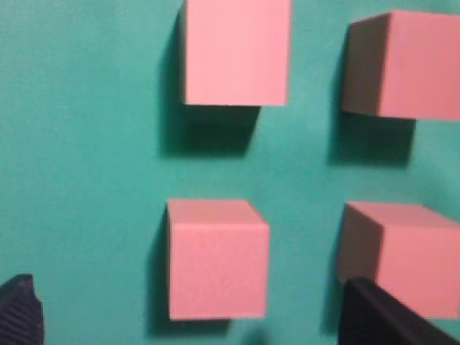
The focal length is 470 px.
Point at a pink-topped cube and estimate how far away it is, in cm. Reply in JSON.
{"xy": [234, 33], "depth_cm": 13.0}
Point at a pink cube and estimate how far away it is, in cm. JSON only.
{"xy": [217, 238], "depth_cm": 14.2}
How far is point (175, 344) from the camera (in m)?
0.176
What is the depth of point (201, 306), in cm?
14.4
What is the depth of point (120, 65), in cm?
15.5
